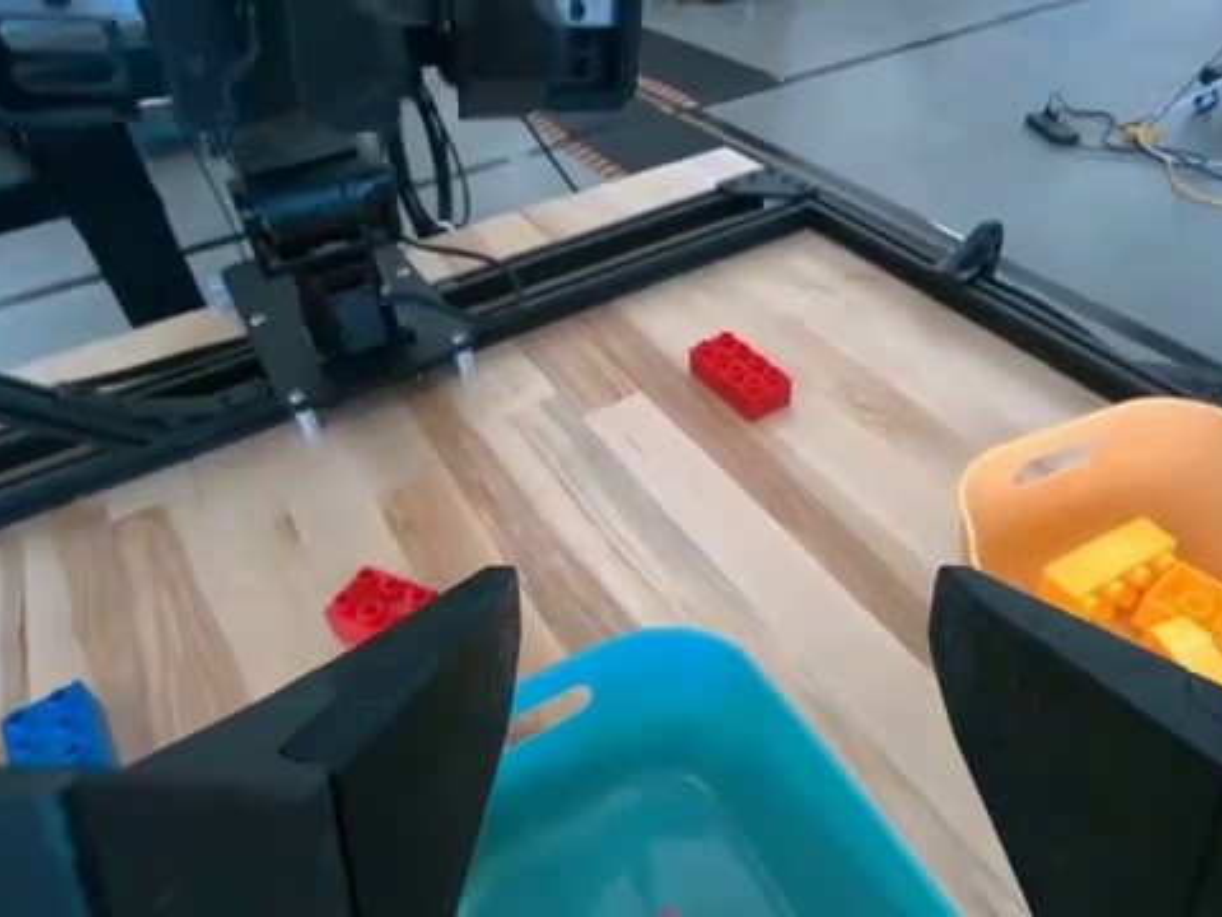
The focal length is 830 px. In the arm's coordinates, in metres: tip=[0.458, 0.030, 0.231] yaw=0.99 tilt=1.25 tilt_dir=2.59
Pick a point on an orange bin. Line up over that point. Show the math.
Orange bin: at (1164, 459)
Spot straight below the gripper: below the image
Offset right in the image ≈ 0.211 m
Offset up in the image ≈ 0.222 m
Image right, in the arm's axes = (cos(yaw), sin(yaw)) = (cos(0.99), sin(0.99)) = (0.549, 0.836)
Image up, in the arm's axes = (-sin(yaw), cos(yaw)) = (-0.836, 0.549)
Move = offset right · image right + offset up · image up = 0.211 · (0.549, 0.836) + 0.222 · (-0.836, 0.549) = (-0.070, 0.298) m
Goal = tip + move = (0.458, 0.030) + (-0.070, 0.298) = (0.388, 0.328) m
Distance to move = √((-0.070)² + 0.298²) = 0.306 m
Lined up before the move (within 0.02 m)? 0.306 ≥ 0.02, so no
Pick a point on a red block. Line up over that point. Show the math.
Red block: at (734, 370)
Spot straight below the gripper: below the image
Offset right in the image ≈ 0.021 m
Offset up in the image ≈ 0.350 m
Image right, in the arm's axes = (cos(yaw), sin(yaw)) = (cos(0.99), sin(0.99)) = (0.549, 0.836)
Image up, in the arm's axes = (-sin(yaw), cos(yaw)) = (-0.836, 0.549)
Move = offset right · image right + offset up · image up = 0.021 · (0.549, 0.836) + 0.350 · (-0.836, 0.549) = (-0.281, 0.210) m
Goal = tip + move = (0.458, 0.030) + (-0.281, 0.210) = (0.177, 0.240) m
Distance to move = √((-0.281)² + 0.210²) = 0.351 m
Lined up before the move (within 0.02 m)? 0.351 ≥ 0.02, so no
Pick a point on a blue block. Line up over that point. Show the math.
Blue block: at (57, 729)
Spot straight below the gripper: below the image
Offset right in the image ≈ -0.277 m
Offset up in the image ≈ 0.120 m
Image right, in the arm's axes = (cos(yaw), sin(yaw)) = (cos(0.99), sin(0.99)) = (0.549, 0.836)
Image up, in the arm's axes = (-sin(yaw), cos(yaw)) = (-0.836, 0.549)
Move = offset right · image right + offset up · image up = -0.277 · (0.549, 0.836) + 0.120 · (-0.836, 0.549) = (-0.252, -0.166) m
Goal = tip + move = (0.458, 0.030) + (-0.252, -0.166) = (0.206, -0.136) m
Distance to move = √((-0.252)² + (-0.166)²) = 0.302 m
Lined up before the move (within 0.02 m)? 0.302 ≥ 0.02, so no
